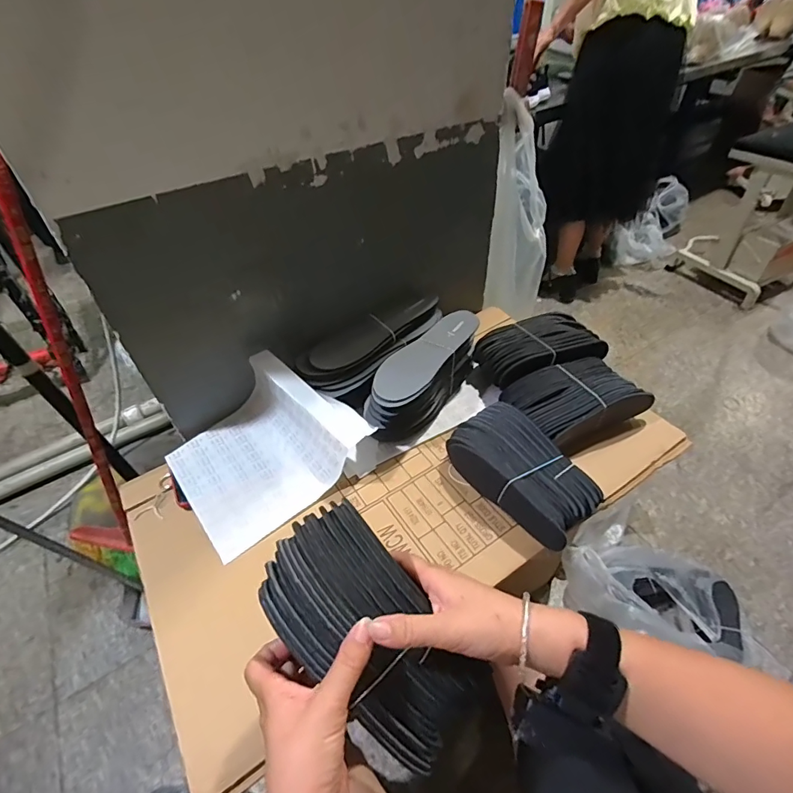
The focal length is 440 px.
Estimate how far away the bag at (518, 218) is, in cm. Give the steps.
Edge pixels: (524, 99), (505, 313)
Actual span ≈ 44.6 cm
Span in pixels = sqrt((524 - 505)^2 + (313 - 99)^2) = 215 px
Distance = focal length * actual span / span in pixels = 440 * 44.6 / 215 = 91.3 cm
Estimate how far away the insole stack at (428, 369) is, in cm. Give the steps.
Edge pixels: (475, 315), (374, 438)
Actual span ≈ 25.2 cm
Span in pixels = sqrt((475 - 374)^2 + (438 - 315)^2) = 159 px
Distance = focal length * actual span / span in pixels = 440 * 25.2 / 159 = 69.7 cm
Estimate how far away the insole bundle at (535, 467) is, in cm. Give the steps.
Edge pixels: (466, 420), (580, 523)
Actual span ≈ 20.3 cm
Span in pixels = sqrt((580 - 466)^2 + (523 - 420)^2) = 154 px
Distance = focal length * actual span / span in pixels = 440 * 20.3 / 154 = 58.0 cm
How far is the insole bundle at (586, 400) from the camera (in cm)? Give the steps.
Edge pixels: (499, 397), (654, 399)
Actual span ≈ 23.9 cm
Span in pixels = sqrt((654 - 499)^2 + (399 - 397)^2) = 155 px
Distance = focal length * actual span / span in pixels = 440 * 23.9 / 155 = 67.8 cm
